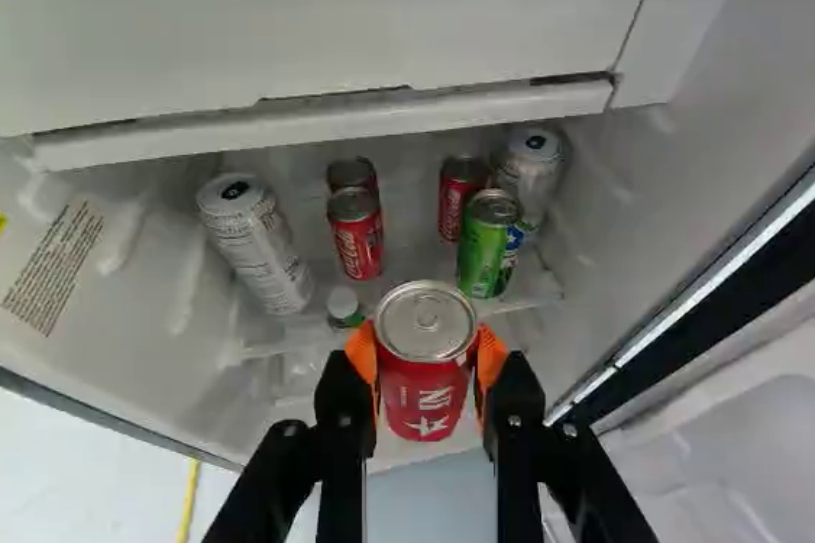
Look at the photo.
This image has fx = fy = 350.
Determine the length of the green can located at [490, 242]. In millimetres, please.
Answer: It's 120 millimetres long.
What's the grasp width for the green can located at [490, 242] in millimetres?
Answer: 57 millimetres, roughly.
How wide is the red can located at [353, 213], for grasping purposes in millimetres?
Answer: My estimate is 52 millimetres.
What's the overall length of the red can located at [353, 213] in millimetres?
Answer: I'd put the red can located at [353, 213] at 108 millimetres.
